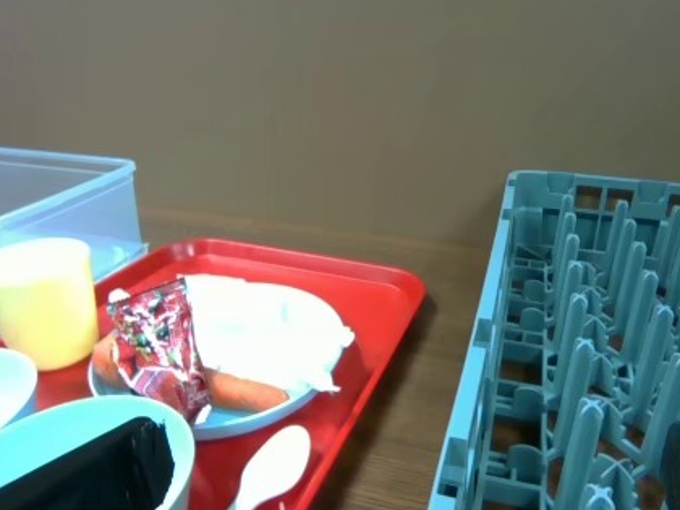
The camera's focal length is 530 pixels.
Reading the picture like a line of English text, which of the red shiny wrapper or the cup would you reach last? the red shiny wrapper
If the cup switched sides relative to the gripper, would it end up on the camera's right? yes
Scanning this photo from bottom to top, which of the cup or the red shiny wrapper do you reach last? the cup
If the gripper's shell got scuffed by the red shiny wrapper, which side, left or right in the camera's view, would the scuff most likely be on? left
